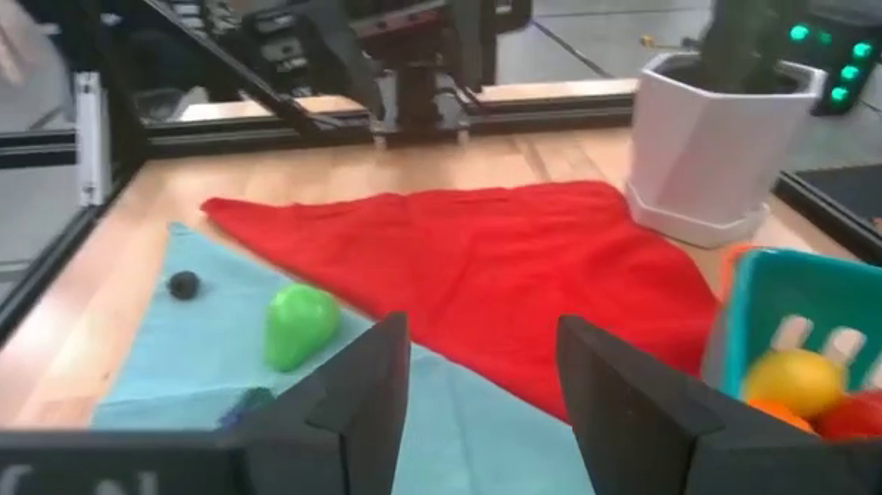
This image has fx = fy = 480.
left or right from the jaws to the green cap @ (x=303, y=316)	left
fingertip-to-small dark ball @ (x=185, y=280) distance (meters)	0.36
fingertip advance needed to reach the green cap @ (x=303, y=316) (meters)	0.20
